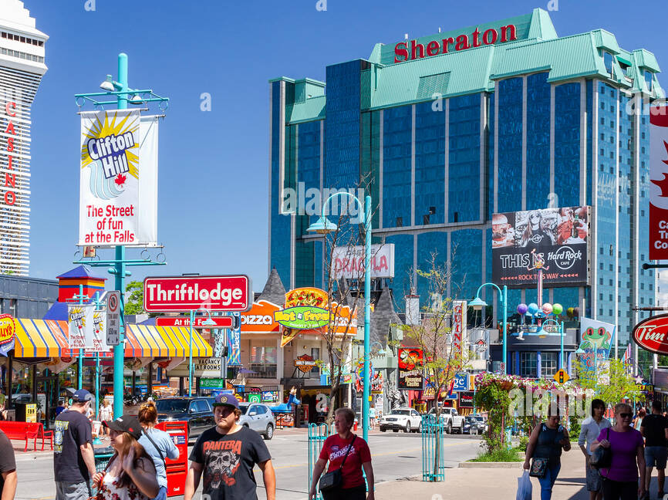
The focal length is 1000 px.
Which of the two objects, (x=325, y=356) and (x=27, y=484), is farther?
(x=325, y=356)

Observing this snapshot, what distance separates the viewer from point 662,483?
1856 centimetres

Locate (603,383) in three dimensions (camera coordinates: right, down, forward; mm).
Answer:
(10999, 5460, 41192)

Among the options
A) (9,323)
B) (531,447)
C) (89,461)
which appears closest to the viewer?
(89,461)

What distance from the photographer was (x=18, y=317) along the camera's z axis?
40169 mm

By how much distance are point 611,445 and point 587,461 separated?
12.1 ft

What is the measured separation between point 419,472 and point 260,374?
37502mm

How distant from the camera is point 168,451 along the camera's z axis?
402 inches

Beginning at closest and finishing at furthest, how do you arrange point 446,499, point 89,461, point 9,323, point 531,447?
point 89,461 < point 531,447 < point 446,499 < point 9,323

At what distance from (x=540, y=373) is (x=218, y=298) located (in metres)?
44.5

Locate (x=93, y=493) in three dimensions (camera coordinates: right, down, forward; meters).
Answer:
(-2.88, 2.91, 12.02)

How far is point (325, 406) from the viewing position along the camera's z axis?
1958 inches

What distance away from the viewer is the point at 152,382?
1935 inches

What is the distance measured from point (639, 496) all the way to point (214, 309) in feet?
62.7

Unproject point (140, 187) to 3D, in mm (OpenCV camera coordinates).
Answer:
(-3142, -1006, 16220)

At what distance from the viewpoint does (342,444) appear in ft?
33.2

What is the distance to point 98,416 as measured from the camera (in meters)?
35.0

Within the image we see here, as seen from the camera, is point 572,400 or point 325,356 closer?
point 572,400

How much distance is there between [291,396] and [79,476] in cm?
4297

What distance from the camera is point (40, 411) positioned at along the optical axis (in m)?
38.8

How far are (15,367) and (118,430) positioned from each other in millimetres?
32629

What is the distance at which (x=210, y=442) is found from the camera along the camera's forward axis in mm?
8851

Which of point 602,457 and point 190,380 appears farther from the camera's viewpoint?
point 190,380
